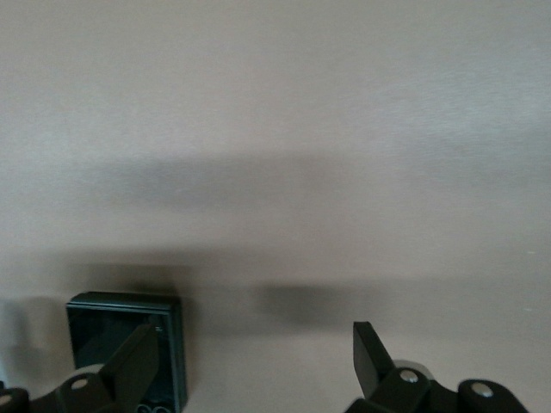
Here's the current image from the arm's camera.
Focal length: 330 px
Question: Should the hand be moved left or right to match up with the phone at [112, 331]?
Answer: Left.

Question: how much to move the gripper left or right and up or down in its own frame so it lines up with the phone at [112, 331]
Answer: Left by 3.6 inches and down by 0.9 inches.

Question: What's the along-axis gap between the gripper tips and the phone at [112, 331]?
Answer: 1.6 inches.

